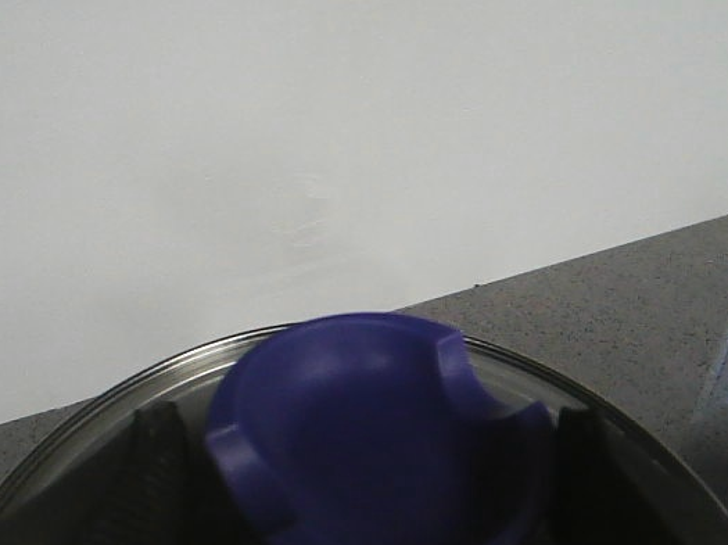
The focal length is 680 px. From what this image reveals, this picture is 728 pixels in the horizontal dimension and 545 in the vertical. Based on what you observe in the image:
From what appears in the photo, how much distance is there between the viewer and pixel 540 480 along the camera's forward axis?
108mm

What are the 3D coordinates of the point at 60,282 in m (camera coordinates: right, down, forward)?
(-0.154, 0.005, 0.352)

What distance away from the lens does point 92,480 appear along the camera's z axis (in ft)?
0.28

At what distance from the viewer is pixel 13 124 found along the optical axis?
30.3cm

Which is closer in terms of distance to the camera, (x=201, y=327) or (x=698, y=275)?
(x=201, y=327)

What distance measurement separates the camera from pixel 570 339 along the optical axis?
0.47m

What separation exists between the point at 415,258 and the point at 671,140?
23.8 cm

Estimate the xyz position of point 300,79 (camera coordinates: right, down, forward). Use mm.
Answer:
(-33, -101, 358)

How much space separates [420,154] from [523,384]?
250 mm

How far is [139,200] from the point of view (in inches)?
13.76

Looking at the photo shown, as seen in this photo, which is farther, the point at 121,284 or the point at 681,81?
the point at 681,81

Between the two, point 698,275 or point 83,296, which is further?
point 698,275

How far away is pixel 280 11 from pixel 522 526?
0.29 m

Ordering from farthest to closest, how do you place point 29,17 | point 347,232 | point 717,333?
1. point 717,333
2. point 347,232
3. point 29,17

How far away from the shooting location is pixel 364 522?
10.8 centimetres

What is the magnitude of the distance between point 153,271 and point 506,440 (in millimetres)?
296

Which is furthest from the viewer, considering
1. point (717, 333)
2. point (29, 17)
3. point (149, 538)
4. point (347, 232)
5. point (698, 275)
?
point (698, 275)

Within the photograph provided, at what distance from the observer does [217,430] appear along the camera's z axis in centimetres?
11.3

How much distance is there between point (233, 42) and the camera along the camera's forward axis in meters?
0.33

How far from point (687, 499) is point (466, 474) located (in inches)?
1.50

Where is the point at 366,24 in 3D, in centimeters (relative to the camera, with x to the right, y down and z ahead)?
(0.1, -13.1, 36.0)

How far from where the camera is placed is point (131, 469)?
0.09 m

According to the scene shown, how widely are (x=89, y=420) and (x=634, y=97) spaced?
441mm
